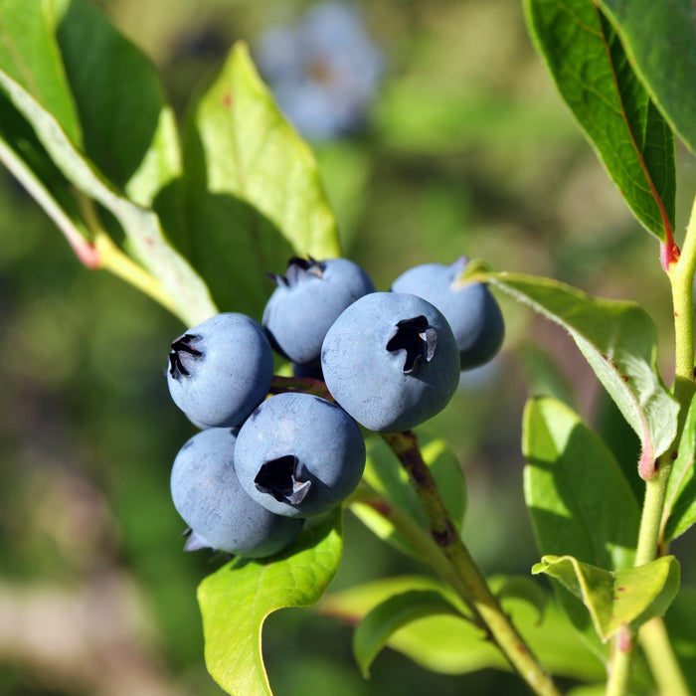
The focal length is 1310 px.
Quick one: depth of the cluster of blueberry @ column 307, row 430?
about 13.4 centimeters

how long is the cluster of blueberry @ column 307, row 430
about 4.0 centimeters

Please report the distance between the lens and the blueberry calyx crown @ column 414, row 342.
about 13.3 centimeters

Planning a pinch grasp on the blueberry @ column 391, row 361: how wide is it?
about 1.4 centimeters

